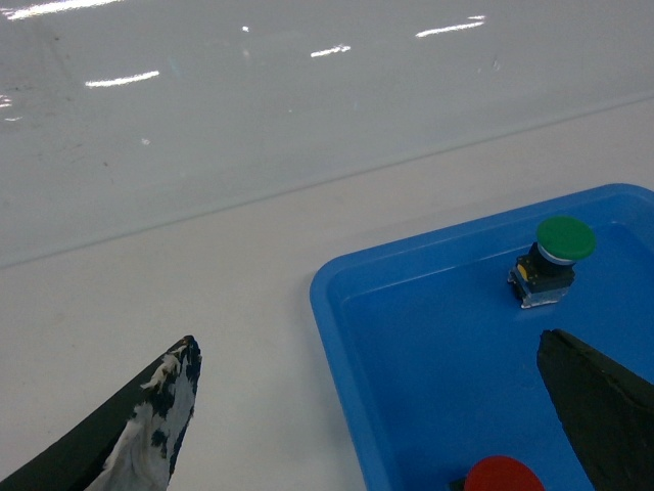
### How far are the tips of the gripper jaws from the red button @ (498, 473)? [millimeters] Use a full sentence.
The red button @ (498, 473) is located 153 millimeters from the end effector's fingertips.

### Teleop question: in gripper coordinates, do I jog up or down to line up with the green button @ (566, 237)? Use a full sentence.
For pointing at the green button @ (566, 237), the required vertical shift in the gripper's own frame is down.

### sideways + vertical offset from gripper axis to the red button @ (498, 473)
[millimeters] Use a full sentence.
To center the red button @ (498, 473) on the tool axis, the gripper moves 72 millimeters to the right and 127 millimeters down.

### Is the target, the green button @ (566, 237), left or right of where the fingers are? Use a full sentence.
The green button @ (566, 237) is positioned to the gripper's right.

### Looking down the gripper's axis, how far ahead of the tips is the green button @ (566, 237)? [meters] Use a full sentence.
The along-axis distance from the fingertips to the green button @ (566, 237) works out to 0.179 meters.

